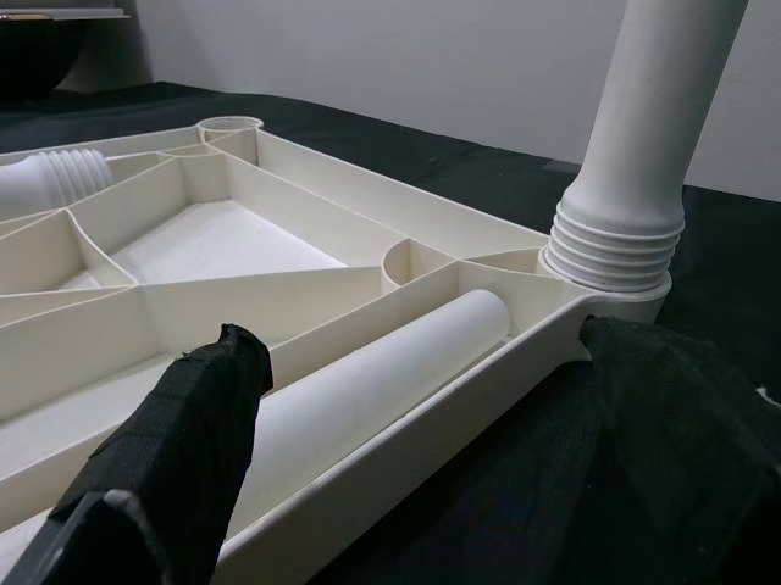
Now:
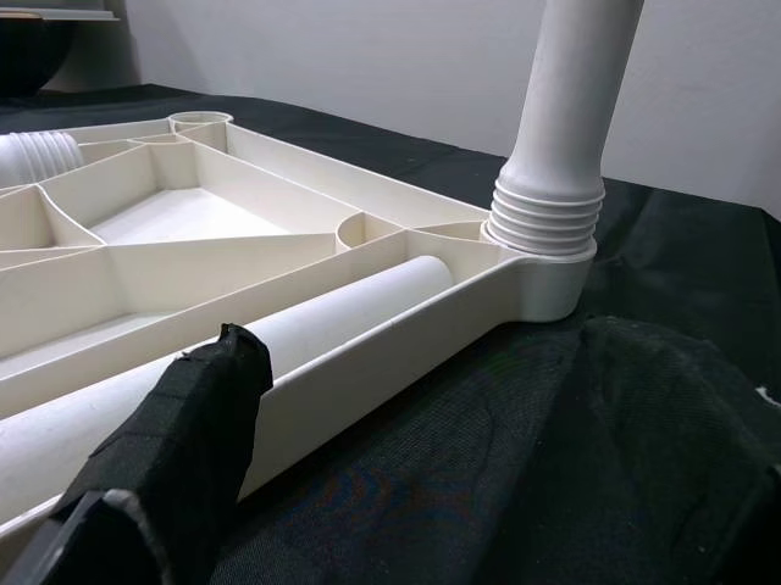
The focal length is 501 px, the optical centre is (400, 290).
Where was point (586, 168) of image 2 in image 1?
[665, 196]
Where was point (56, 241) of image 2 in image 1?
[88, 270]
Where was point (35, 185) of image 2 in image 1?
[65, 210]
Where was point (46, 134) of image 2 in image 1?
[75, 152]
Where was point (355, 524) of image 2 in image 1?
out of view
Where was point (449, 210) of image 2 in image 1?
[502, 234]
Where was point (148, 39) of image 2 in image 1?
[160, 36]
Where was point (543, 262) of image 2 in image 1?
[612, 301]
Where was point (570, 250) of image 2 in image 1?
[642, 286]
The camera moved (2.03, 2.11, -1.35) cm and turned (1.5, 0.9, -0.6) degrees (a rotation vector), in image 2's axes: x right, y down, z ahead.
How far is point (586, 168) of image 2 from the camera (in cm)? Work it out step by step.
In image 1: (665, 196)
Lens distortion: small
Corrected for the turn = (665, 196) rotated by (-1.5, -0.9, 0.6) degrees = (655, 213)
Shift in x = 655 - 586 = 69 px
Pixels from centre = 655 - 400 = 255 px
Depth = (focal length * move right - pixels from centre * move ahead) / shift = (501 * 2.03 - 255 * (-1.35)) / 69 = (1017.03 - (-344.25)) / 69 = 1361.28 / 69 = 19.7 cm
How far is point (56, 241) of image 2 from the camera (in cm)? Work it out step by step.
In image 1: (88, 270)
Lens distortion: small
Corrected for the turn = (88, 270) rotated by (-1.5, -0.9, 0.6) degrees = (77, 280)
Shift in y = 280 - 241 = 39 px
Pixels from centre = 280 - 290 = -10 px
Depth = (focal length * move down - pixels from centre * move ahead) / shift = (501 * 2.11 - (-10) * (-1.35)) / 39 = (1057.11 - 13.5) / 39 = 1043.61 / 39 = 26.8 cm
